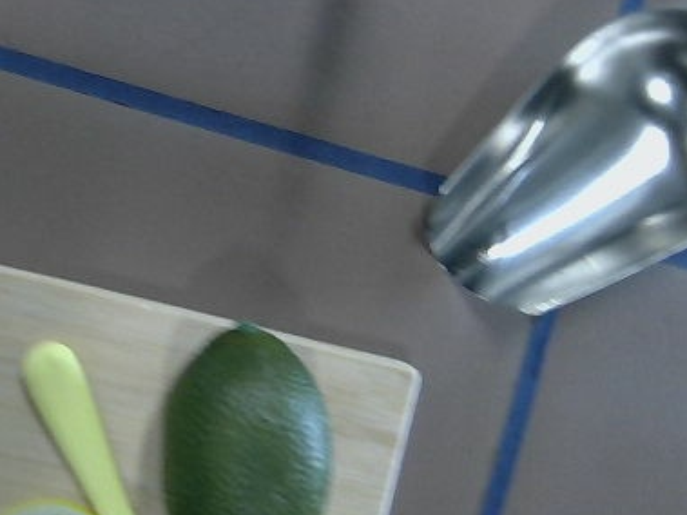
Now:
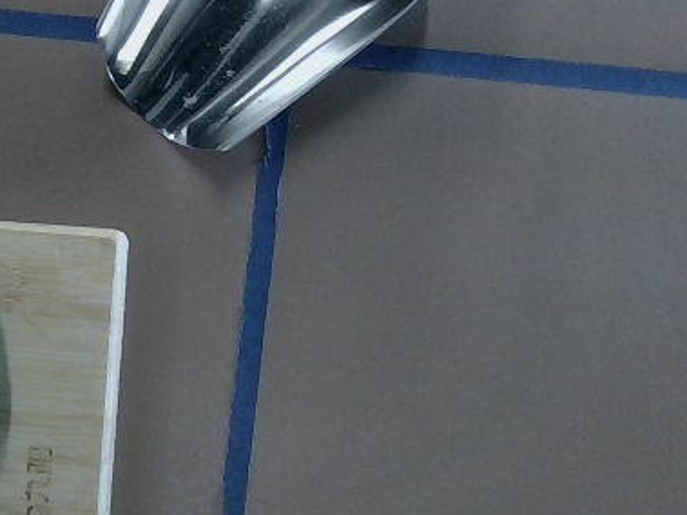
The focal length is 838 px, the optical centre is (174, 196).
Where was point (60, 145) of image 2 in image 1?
[361, 276]
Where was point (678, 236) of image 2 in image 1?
out of view
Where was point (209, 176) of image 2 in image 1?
[488, 326]
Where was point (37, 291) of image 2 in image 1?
[334, 410]
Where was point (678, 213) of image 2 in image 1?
out of view
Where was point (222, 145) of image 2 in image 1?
[519, 307]
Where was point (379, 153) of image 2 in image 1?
[631, 332]
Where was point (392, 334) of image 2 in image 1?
[617, 491]
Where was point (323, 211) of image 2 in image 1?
[578, 374]
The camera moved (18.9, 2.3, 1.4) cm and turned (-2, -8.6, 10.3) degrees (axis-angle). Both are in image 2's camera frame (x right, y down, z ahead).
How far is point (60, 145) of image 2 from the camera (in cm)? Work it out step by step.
Match in image 1: (361, 276)
Lens distortion: small
Without the rotation = (361, 276) rotated by (2, 8.6, -10.3) degrees = (507, 202)
Parallax in x = 507 - 60 = 447 px
Pixels from centre = 507 - 174 = 333 px
Depth = (focal length * move right - pixels from centre * move ahead) / parallax = (838 * 18.9 - 333 * 1.4) / 447 = (15838.2 - 466.2) / 447 = 15372 / 447 = 34.4 cm
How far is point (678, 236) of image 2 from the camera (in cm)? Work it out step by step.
Match in image 1: out of view, so can't triangulate
Depth: about 32.6 cm
